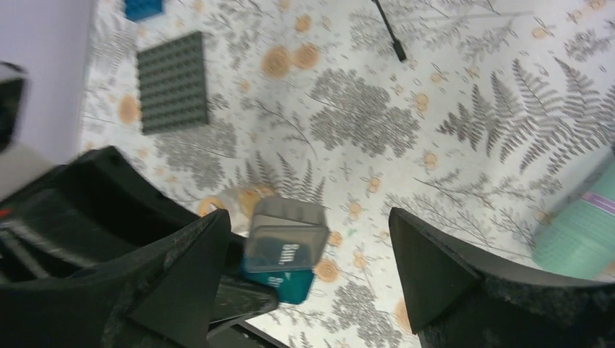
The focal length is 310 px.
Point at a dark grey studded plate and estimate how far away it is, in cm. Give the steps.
Pixel: (172, 90)
Edge pixels: (169, 41), (176, 129)
Apparent size = √((176 - 169)² + (129 - 41)²) = 88 px
Real size ≈ 12.7 cm
Depth = focal length · real size / apparent size = 310 · 12.7 / 88 = 44.7 cm
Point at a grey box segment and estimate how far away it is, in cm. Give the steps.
Pixel: (285, 233)
Edge pixels: (250, 234), (327, 237)
Apparent size = √((327 - 250)² + (237 - 234)²) = 77 px
Real size ≈ 3.8 cm
Depth = focal length · real size / apparent size = 310 · 3.8 / 77 = 15.3 cm
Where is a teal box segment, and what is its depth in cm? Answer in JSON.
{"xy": [279, 283], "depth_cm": 16.7}
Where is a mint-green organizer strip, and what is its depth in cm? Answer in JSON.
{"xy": [581, 240], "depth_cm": 23.1}
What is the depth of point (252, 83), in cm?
39.8
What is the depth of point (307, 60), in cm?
36.4
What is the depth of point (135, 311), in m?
0.07
